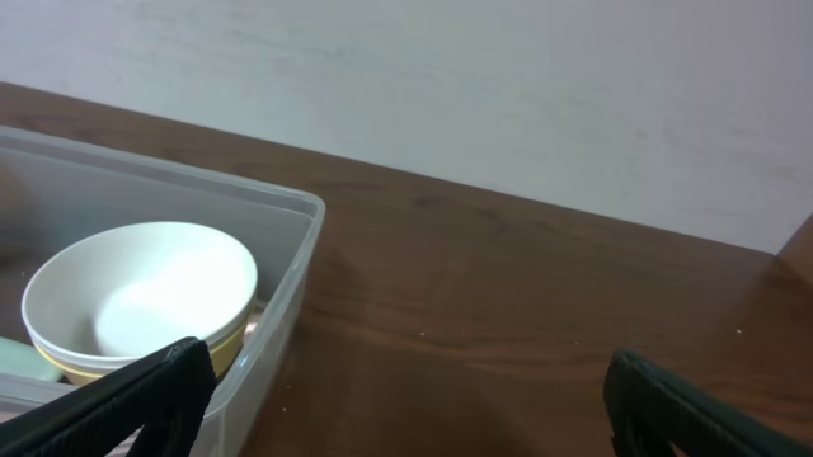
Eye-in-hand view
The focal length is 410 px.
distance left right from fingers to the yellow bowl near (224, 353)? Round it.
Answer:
0.10 m to the left
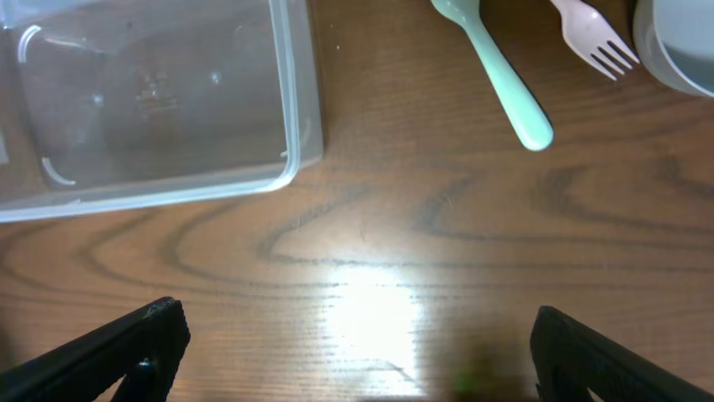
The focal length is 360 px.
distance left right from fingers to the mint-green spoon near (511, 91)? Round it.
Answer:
0.11 m to the right
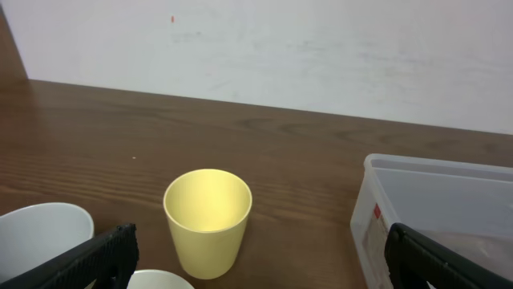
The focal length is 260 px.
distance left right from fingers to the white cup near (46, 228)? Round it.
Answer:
0.16 m to the left
